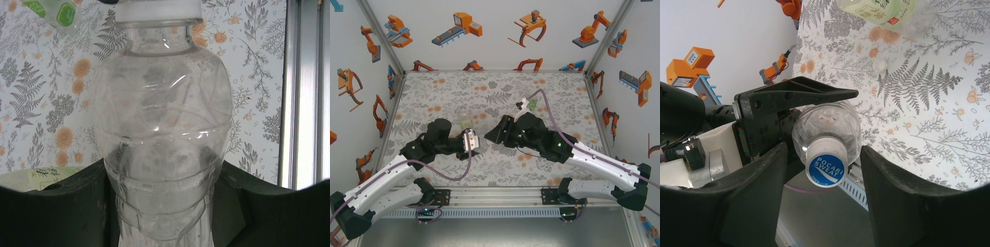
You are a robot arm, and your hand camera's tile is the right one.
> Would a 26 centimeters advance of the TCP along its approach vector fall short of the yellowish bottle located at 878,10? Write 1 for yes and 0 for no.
0
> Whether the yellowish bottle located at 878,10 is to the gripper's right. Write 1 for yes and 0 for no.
1
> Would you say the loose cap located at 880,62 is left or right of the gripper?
right
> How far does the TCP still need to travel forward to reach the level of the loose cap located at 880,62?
289 millimeters
